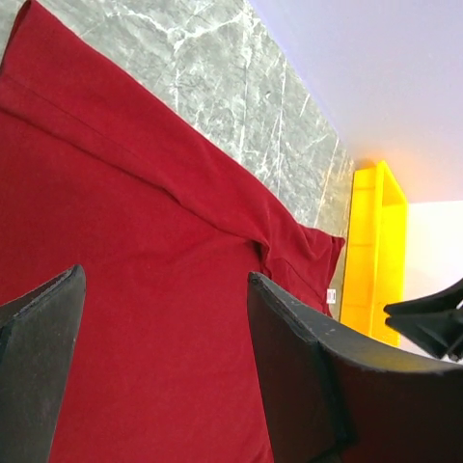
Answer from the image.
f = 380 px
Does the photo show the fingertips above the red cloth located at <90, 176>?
no
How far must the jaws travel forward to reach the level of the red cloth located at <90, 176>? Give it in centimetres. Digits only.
15.3
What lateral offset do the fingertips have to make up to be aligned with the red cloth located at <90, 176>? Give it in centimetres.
7.0 to the left
